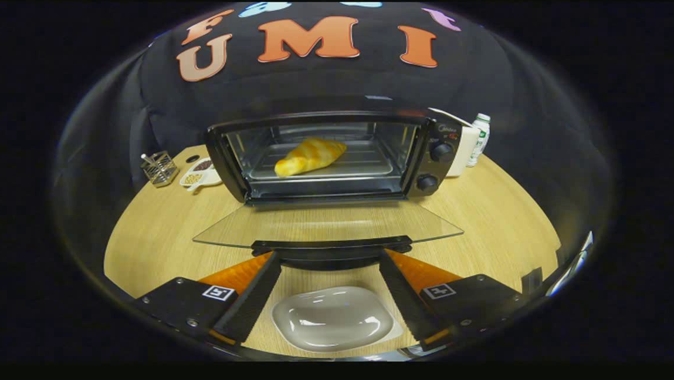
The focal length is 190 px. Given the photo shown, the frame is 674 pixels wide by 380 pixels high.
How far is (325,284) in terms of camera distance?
0.229m

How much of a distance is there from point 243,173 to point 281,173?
0.068 m

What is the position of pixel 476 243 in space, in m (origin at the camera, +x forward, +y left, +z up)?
(0.276, -0.263, -0.114)

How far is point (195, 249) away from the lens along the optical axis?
25.4 cm

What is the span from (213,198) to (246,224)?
0.455 feet

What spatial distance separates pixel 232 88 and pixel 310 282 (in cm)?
86.1

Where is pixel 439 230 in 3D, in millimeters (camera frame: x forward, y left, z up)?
(309, -189, -85)

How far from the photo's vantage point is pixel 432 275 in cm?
10.1

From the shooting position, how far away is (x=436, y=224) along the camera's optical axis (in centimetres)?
32.1

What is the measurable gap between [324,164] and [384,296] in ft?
0.869

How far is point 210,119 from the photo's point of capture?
0.718 m

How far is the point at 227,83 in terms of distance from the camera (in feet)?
1.973

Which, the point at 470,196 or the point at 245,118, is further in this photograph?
the point at 470,196

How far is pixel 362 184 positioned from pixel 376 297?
0.217 meters

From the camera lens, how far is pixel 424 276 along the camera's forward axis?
10.1 cm

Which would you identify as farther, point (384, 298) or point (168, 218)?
point (168, 218)

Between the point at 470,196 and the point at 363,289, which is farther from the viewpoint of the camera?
the point at 470,196

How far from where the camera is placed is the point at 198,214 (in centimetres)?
32.6

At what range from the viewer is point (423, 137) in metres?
0.260

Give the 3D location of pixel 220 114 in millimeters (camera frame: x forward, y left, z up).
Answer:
(710, 539, 407)

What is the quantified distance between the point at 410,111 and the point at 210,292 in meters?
0.337
